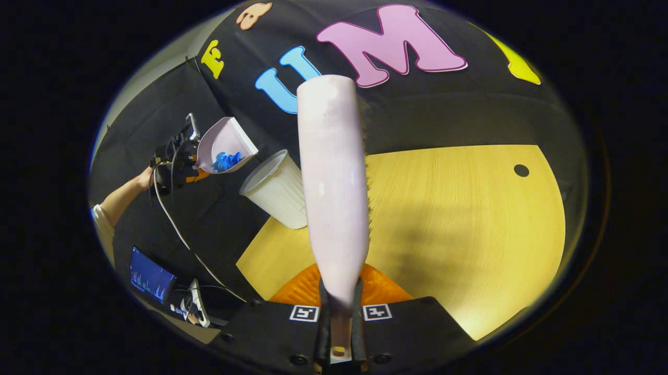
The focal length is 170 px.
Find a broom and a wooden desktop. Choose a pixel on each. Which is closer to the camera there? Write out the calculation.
Broom: at (334, 182), depth ≈ 8.7 cm
Wooden desktop: at (459, 219), depth ≈ 28.7 cm
Compare the depths: 8.7 < 28.7
Answer: broom
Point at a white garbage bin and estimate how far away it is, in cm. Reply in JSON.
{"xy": [276, 190], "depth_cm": 41.7}
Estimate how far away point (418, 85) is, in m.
0.337
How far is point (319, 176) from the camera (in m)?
0.088
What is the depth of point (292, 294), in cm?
8.7
